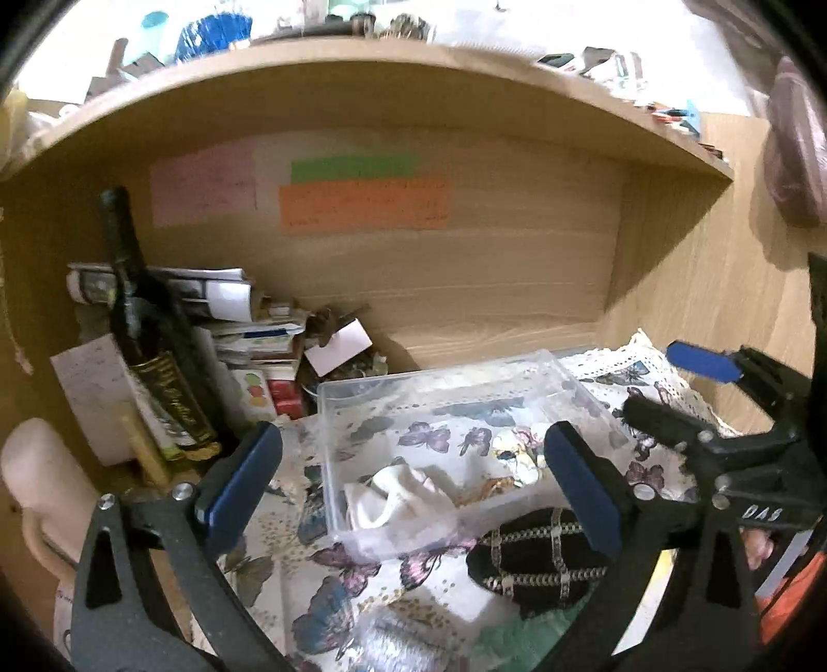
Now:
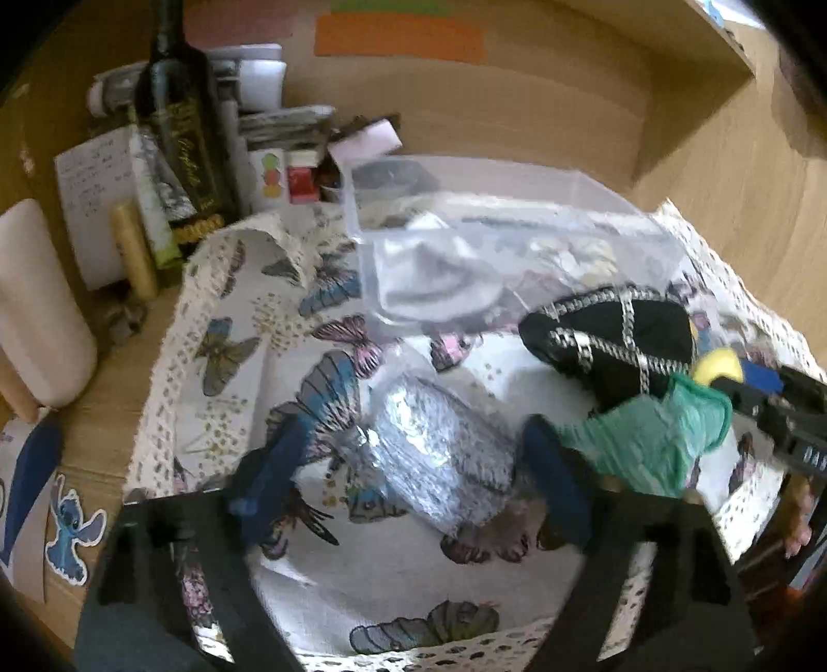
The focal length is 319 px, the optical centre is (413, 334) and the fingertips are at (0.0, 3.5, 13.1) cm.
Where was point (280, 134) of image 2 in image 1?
[256, 356]
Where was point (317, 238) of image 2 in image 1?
[303, 459]
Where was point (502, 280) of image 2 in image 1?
[460, 507]
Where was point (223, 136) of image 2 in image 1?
[203, 360]
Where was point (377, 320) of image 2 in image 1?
[360, 553]
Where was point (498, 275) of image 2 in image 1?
[456, 506]
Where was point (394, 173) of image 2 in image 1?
[366, 386]
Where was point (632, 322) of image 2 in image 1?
[559, 550]
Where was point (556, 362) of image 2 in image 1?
[490, 590]
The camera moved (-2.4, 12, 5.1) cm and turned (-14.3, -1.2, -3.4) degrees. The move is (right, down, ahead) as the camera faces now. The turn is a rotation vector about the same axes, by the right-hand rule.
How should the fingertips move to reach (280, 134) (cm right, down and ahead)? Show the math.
Match in image 1: (256, 356)
Lens distortion: too large to triangulate
Depth ≈ 22.4 cm
Right of the camera ≈ -11.8 cm
Down from the camera ≈ -17.8 cm
Offset = (right, down, depth) - fingertips = (-11.8, -17.8, 22.4) - (0.0, 3.5, 13.1) = (-11.8, -21.3, 9.3) cm
Would the fingertips close on that exact spot? no
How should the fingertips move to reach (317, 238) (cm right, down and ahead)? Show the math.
Match in image 1: (303, 459)
Lens distortion: too large to triangulate
Depth ≈ 24.8 cm
Right of the camera ≈ -8.0 cm
Down from the camera ≈ -8.0 cm
Offset = (right, down, depth) - fingertips = (-8.0, -8.0, 24.8) - (0.0, 3.5, 13.1) = (-8.0, -11.5, 11.7) cm
Would the fingertips close on that exact spot? no
